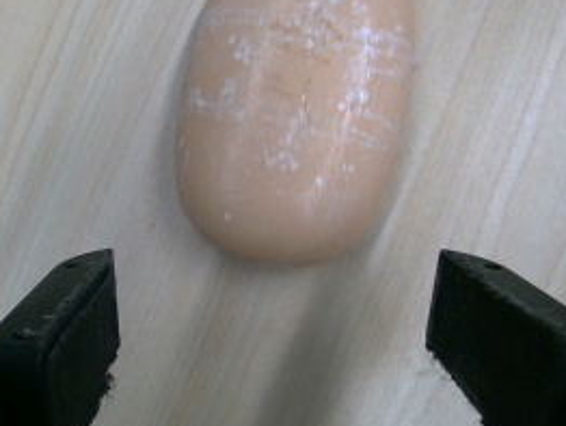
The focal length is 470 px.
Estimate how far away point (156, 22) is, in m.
0.144
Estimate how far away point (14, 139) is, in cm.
14.4
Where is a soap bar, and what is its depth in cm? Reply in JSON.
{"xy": [294, 96], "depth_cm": 11.2}
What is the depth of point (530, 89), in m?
0.136
